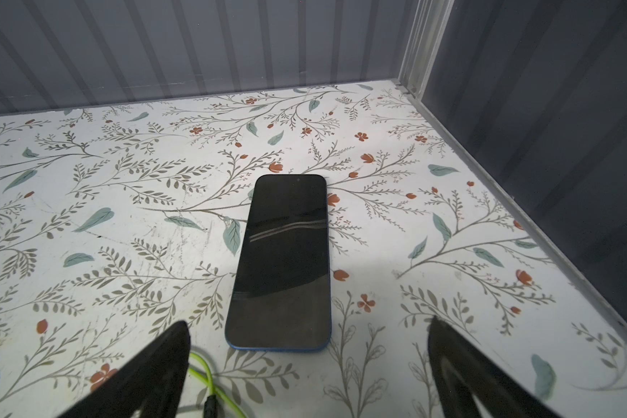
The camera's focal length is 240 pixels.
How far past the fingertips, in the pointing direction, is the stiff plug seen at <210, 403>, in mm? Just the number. 11
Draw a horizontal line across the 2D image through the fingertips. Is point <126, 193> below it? No.
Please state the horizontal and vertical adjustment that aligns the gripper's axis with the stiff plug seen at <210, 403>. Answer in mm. left: 58 / down: 70
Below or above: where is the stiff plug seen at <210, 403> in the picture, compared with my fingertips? Below.
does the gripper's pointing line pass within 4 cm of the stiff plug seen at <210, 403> No.
